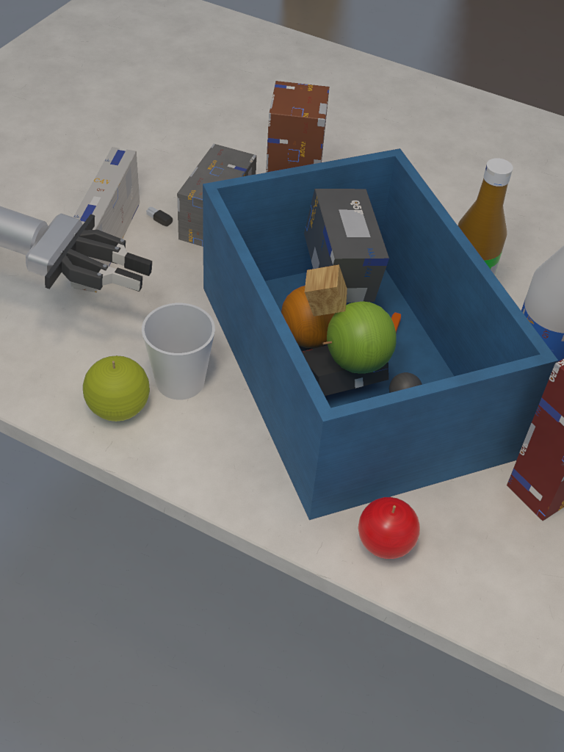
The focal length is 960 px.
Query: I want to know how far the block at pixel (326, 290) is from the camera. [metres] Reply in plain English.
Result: Roughly 1.050m.
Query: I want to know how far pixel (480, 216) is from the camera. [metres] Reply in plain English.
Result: Roughly 1.131m.
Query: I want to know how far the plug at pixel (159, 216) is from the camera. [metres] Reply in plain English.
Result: Roughly 1.342m.
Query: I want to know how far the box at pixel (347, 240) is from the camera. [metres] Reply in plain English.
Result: Roughly 1.115m.
